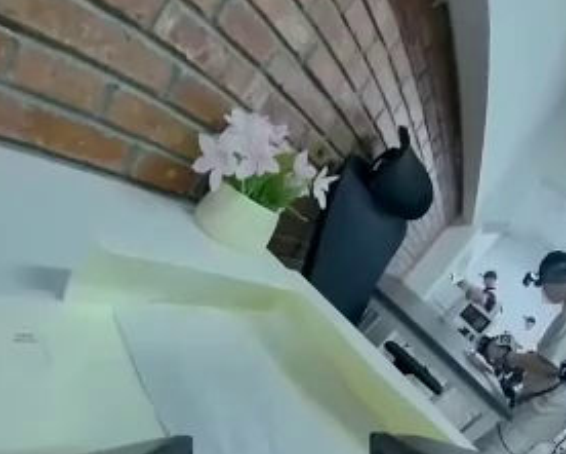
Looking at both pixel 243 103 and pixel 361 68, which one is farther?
pixel 361 68

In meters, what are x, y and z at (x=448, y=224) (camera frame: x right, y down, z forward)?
(1.224, -0.044, 2.155)

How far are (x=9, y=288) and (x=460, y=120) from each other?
129.3 cm

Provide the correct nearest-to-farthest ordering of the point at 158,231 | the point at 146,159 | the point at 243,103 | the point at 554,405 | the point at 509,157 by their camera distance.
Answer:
the point at 158,231 → the point at 146,159 → the point at 243,103 → the point at 554,405 → the point at 509,157

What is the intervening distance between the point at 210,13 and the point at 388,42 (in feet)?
1.39

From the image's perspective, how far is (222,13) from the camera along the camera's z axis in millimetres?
383

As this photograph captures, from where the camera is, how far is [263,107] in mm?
526

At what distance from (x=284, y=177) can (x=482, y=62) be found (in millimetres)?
655

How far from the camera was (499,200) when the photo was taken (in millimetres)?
2093

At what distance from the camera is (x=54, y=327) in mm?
152

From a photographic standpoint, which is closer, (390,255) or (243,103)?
(243,103)

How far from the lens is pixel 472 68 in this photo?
746 millimetres

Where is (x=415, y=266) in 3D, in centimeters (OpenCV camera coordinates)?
(101.9, 27.9, 225.6)

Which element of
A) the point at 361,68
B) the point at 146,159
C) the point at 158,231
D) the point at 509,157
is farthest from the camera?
the point at 509,157

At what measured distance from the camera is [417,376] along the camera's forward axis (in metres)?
0.87

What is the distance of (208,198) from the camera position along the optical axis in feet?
1.53

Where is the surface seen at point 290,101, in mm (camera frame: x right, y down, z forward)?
(13, -229, 557)

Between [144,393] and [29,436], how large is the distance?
68 millimetres

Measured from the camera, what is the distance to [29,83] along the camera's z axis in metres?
0.27

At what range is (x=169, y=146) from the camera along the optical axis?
44.7cm

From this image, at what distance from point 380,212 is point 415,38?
0.45 metres

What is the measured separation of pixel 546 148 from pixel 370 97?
86.92 inches

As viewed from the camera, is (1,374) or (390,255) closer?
(1,374)
